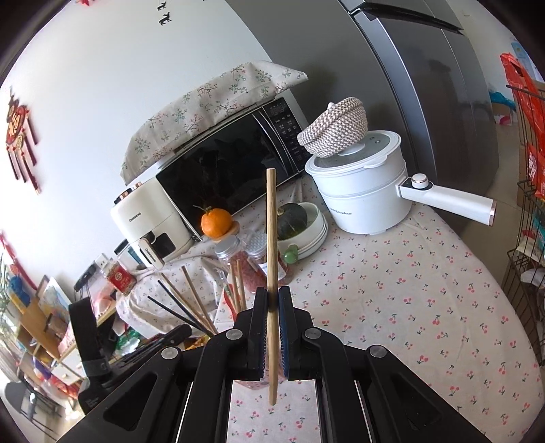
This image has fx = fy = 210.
Q: Is the point at <386, 205> less than 6 inches away from where the picture was taken? Yes or no?
A: No.
Q: How much more distant than the point at <176, 159> is the point at <118, 131>?
A: 5.1 inches.
Q: Is the point at <119, 108> more in the foreground than the point at <395, 103>? Yes or no?
A: No.
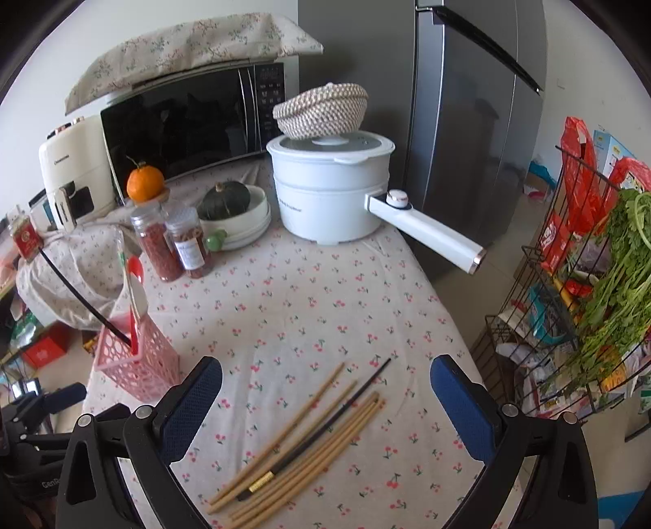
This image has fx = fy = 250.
Q: Is the point at <437, 461> less than 4 inches away from where the picture was taken? Yes or no?
A: No.
Q: How much more distant than the point at <267, 365> is the point at <387, 293>?
A: 3.3 inches.
Q: Is the point at <334, 290> more in the foreground than the point at <377, 224>? Yes or no?
A: Yes.
